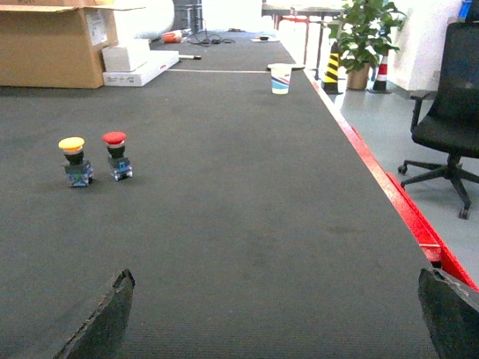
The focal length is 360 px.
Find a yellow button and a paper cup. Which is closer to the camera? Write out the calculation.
Yellow button: at (70, 144), depth ≈ 55.6 cm
Paper cup: at (280, 70), depth ≈ 112.9 cm
Depths: 55.6 < 112.9
Closer to the camera: yellow button
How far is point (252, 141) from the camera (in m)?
0.81
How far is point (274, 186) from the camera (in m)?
0.62
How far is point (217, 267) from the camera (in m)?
0.43
